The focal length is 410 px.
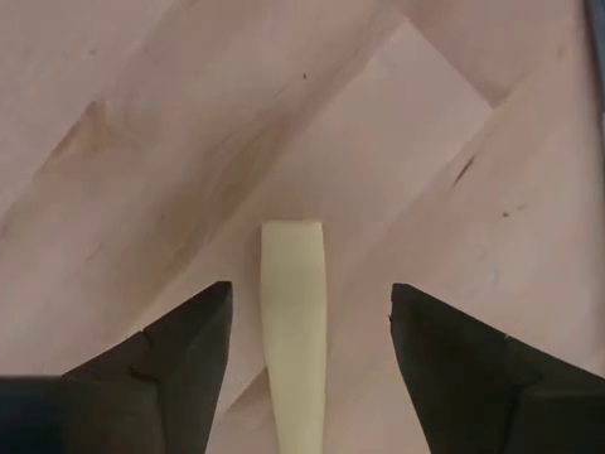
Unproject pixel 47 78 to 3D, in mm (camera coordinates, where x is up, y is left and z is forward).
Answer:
(41, 71, 109)

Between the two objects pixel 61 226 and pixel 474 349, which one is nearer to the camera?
pixel 474 349

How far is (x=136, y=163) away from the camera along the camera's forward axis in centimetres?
11.7

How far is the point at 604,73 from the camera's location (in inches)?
5.19

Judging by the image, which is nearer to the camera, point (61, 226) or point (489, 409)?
point (489, 409)

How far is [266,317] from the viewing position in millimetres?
130

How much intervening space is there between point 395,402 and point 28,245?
5.15 inches

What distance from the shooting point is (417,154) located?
0.13m

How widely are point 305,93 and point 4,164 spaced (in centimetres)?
8.9

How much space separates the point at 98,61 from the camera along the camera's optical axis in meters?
0.11

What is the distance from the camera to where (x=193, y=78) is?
4.55 inches

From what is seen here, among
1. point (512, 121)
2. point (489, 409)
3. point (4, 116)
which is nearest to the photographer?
point (489, 409)

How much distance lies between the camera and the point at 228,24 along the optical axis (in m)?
0.11

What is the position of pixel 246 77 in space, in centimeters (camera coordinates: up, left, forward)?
(4.3, 1.6, 11.8)

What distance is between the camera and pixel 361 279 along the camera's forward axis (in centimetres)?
13.5

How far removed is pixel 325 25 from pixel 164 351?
9.9 cm

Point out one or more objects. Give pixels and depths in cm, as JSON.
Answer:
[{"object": "yellow stick", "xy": [294, 317], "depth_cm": 13.1}]

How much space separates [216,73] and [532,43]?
97mm
